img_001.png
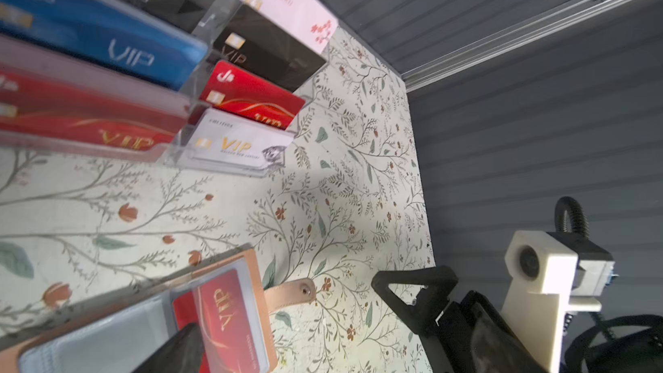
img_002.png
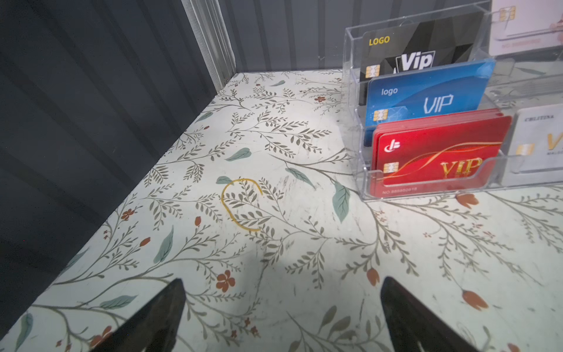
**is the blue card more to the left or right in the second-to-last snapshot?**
Left

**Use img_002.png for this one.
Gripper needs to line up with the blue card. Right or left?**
Right

